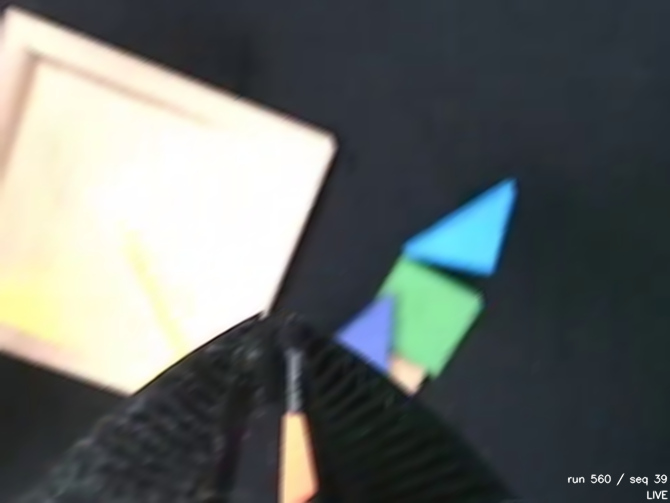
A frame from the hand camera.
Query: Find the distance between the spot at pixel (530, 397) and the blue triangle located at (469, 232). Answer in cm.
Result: 8.0 cm
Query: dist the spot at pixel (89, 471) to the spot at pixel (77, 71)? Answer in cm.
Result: 17.7 cm
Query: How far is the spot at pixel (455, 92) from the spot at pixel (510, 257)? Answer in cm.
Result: 7.0 cm
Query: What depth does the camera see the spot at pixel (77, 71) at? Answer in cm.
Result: 22.4 cm
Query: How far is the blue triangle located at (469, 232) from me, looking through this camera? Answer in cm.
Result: 24.1 cm
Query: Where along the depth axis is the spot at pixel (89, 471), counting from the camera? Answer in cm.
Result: 8.7 cm
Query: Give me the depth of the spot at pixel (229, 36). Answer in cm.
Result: 22.9 cm
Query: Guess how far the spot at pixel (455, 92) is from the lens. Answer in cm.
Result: 23.7 cm
